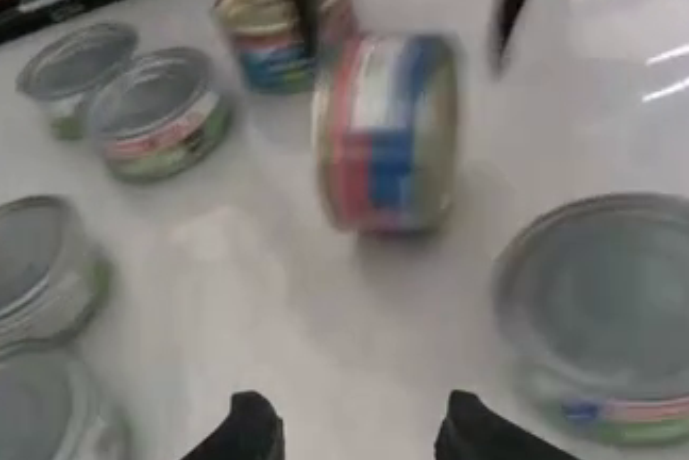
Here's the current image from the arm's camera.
### how much the gripper must go left-right, up-down and front-back for touching the silver-topped can at pixel (81, 60)?
left by 15.0 cm; up by 5.6 cm; forward by 38.1 cm

### If you want to line up with the tin at pixel (639, 292), is it a left or a right move?
right

### How far must you still advance to be level with the silver can at pixel (11, 452)?
12.3 cm

### how much do i slide the jaws over and up or down so they're lined up on the silver can at pixel (11, 452)
left by 11.5 cm; down by 8.0 cm

### How far off is the tin at pixel (639, 292) from whoever took this picture?
22.0 cm

